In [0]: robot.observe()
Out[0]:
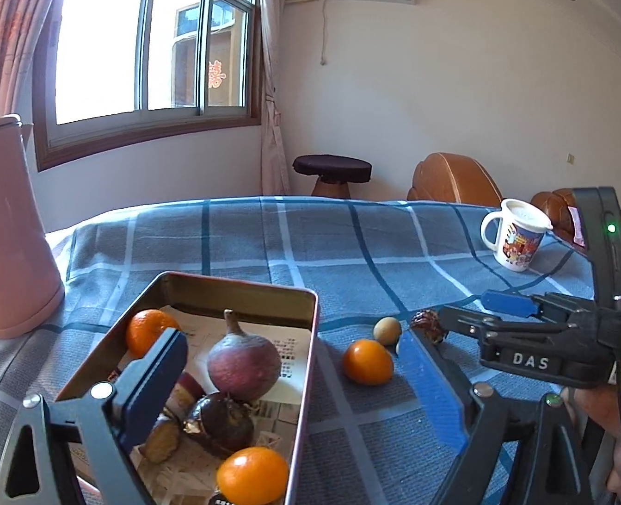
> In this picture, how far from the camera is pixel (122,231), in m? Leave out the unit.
0.314
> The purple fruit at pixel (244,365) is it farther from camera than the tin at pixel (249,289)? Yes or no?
no
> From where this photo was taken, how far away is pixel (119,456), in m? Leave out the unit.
0.042
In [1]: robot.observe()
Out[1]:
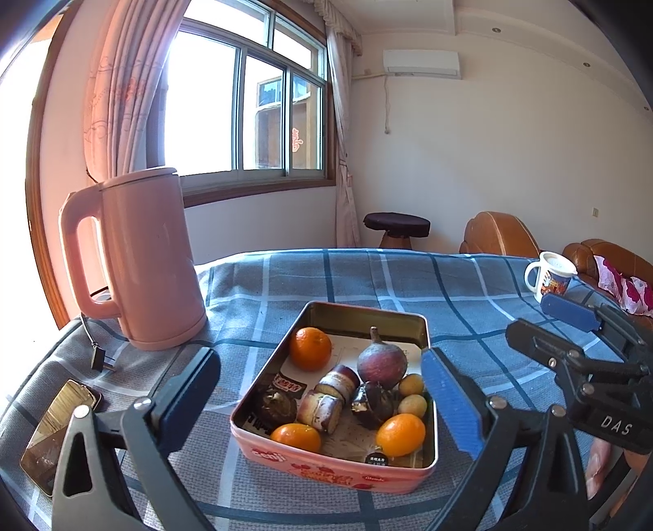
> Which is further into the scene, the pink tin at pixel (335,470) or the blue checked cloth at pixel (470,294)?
blue checked cloth
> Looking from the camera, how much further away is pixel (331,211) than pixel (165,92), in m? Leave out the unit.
1.679
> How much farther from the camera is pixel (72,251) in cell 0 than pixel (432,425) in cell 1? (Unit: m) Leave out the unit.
0.137
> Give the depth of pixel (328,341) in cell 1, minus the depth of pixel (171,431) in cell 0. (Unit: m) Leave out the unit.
0.132
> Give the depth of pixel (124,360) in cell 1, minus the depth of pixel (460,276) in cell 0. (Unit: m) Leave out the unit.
-0.117
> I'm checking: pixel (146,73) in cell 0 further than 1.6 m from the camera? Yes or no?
no
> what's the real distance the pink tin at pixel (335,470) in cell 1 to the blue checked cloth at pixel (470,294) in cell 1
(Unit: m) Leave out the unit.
0.404
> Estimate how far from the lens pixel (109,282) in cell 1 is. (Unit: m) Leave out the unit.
0.235
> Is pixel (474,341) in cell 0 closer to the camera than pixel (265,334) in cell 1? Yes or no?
yes
